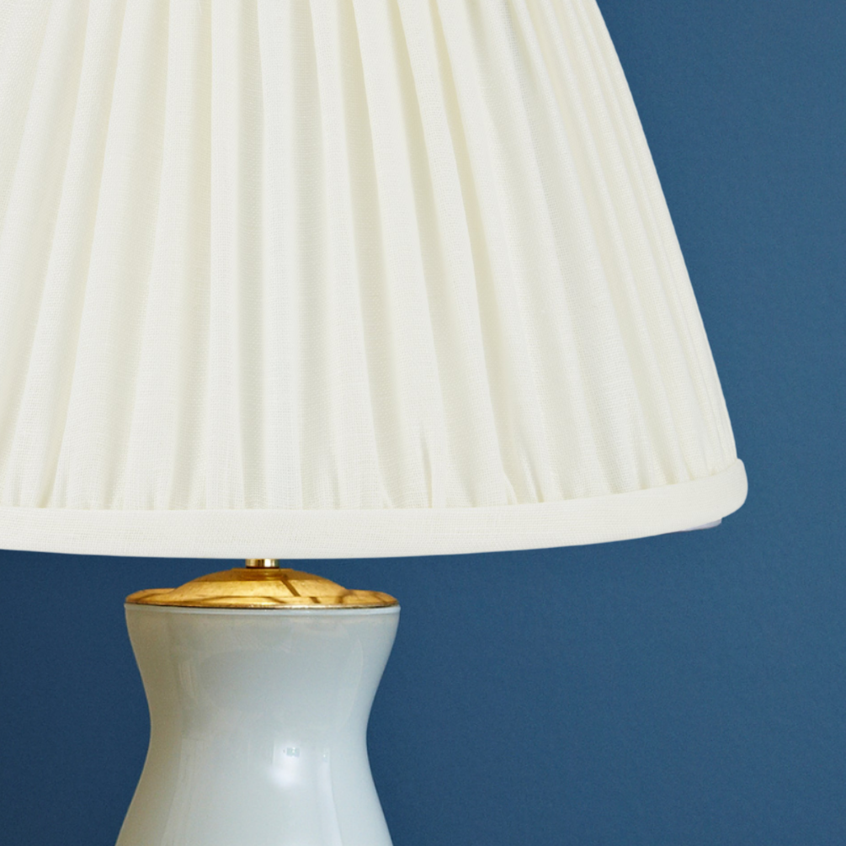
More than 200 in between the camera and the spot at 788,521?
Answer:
No
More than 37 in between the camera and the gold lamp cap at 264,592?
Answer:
Yes
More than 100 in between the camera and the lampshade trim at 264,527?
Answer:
No
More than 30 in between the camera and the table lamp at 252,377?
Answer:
Yes
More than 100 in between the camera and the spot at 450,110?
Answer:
No
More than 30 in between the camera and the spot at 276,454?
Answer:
Yes
